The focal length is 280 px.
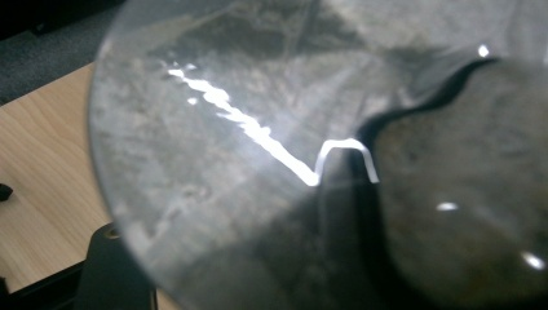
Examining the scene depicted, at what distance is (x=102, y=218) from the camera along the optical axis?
0.29 meters

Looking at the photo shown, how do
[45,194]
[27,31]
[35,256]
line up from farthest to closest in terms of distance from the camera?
[27,31] → [45,194] → [35,256]

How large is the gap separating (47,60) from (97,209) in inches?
44.45

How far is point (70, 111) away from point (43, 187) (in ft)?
0.35

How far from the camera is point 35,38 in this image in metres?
1.14

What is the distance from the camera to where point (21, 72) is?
3.379 feet

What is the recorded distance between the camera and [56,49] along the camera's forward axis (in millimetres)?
1111

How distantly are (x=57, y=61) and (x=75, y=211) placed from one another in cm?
109.2

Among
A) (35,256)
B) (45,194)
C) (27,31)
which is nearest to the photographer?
(35,256)

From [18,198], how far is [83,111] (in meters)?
0.12

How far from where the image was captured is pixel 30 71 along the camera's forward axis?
1.04 meters

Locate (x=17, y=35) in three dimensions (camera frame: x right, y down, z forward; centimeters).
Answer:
(-103.4, -48.2, 113.0)

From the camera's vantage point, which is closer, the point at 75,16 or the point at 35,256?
the point at 35,256

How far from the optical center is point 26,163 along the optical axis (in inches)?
12.32

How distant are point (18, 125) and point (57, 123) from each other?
0.04m

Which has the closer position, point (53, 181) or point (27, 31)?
point (53, 181)

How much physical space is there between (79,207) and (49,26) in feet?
4.26

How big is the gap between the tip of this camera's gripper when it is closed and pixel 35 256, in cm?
29.2

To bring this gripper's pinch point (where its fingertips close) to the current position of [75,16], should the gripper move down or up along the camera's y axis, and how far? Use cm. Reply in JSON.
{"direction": "up", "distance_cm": 61.5}

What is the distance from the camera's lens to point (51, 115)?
0.35 meters

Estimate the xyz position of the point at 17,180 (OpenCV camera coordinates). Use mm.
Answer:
(-276, 27, 301)

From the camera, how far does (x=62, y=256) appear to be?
0.27 metres

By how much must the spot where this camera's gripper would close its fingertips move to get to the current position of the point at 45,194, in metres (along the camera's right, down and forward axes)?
(-0.251, 0.036, 0.184)

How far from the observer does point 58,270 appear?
0.850ft

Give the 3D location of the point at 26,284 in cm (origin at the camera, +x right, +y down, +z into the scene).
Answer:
(-22.1, 11.6, 25.0)
